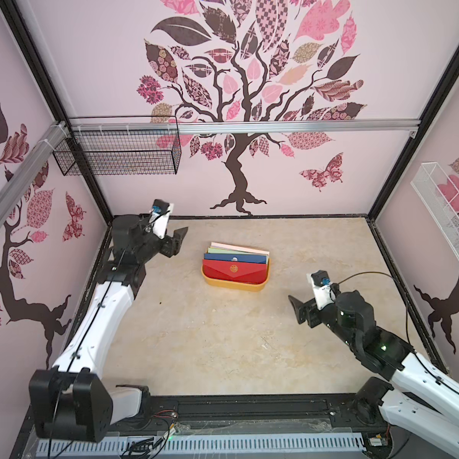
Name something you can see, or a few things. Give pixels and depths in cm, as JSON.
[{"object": "red envelope", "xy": [227, 271], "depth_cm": 94.8}, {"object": "navy blue envelope", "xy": [248, 258], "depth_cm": 98.5}, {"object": "pink envelope", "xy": [227, 247], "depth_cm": 104.8}, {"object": "mint green envelope", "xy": [211, 250], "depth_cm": 102.6}, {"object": "black wire basket", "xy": [76, 155], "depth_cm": 101.0}, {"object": "yellow plastic storage box", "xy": [216, 282], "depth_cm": 95.9}]
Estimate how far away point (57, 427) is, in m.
0.413
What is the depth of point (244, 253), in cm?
102.3
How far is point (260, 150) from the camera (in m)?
1.052
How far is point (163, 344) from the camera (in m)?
0.887
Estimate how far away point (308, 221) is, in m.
1.206
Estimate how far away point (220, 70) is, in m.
0.844
